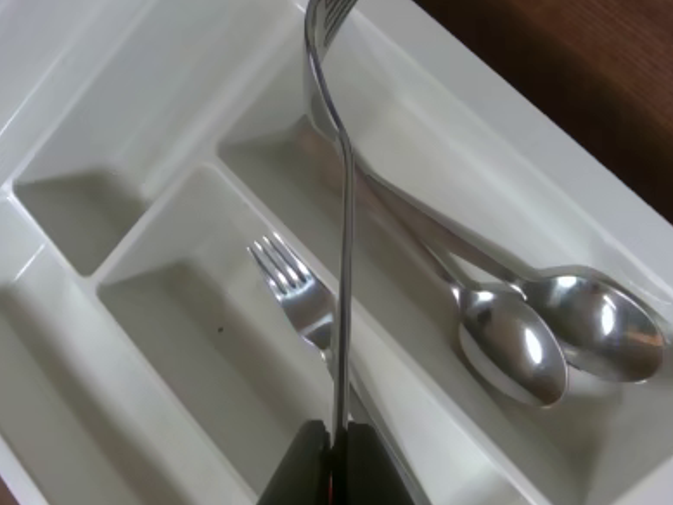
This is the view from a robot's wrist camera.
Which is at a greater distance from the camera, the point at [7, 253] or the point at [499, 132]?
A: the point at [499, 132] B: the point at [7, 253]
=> B
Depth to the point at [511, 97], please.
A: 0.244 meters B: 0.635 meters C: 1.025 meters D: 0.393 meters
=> A
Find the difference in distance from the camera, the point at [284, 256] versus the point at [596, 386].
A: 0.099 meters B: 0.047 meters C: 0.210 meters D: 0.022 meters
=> B
